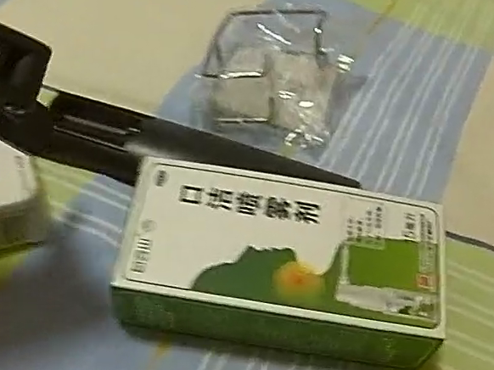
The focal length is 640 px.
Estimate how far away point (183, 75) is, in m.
0.32
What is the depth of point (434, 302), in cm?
20.5
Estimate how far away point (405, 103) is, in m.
0.32
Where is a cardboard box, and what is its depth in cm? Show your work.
Pixel: (245, 257)
Endpoints: (122, 237), (442, 288)
Size in pixels = sqrt((442 - 122)^2 + (288 - 237)^2) = 324 px
Physical size: about 11.1 cm
Depth = focal length * physical size / size in pixels = 640 * 11.1 / 324 = 21.9 cm
